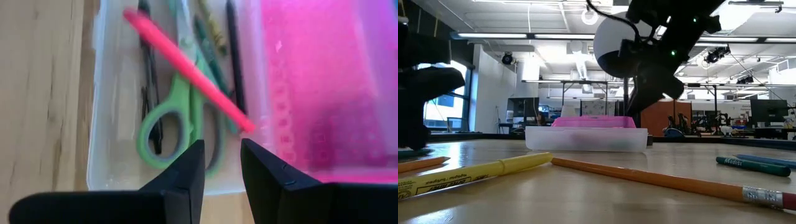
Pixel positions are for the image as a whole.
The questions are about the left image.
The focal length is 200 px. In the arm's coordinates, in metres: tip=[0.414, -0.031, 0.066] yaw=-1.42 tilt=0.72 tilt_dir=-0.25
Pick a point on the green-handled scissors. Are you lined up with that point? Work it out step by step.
Green-handled scissors: pixel (181, 127)
Where the gripper would land if lowered vertically: (190, 155)
Gap right in the image ≈ -0.011 m
Gap up in the image ≈ 0.021 m
Image right, in the arm's axes = (cos(yaw), sin(yaw)) = (cos(-1.42), sin(-1.42)) = (0.150, -0.989)
Image up, in the arm's axes = (-sin(yaw), cos(yaw)) = (0.989, 0.150)
Move = gap right × image right + gap up × image up = -0.011 × (0.150, -0.989) + 0.021 × (0.989, 0.150) = (0.019, 0.014) m
Goal = tip + move = (0.414, -0.031) + (0.019, 0.014) = (0.433, -0.017) m
Length of the move = √(0.019² + 0.014²) = 0.024 m
Lined up (within 0.02 m)? 0.024 ≥ 0.02, so no
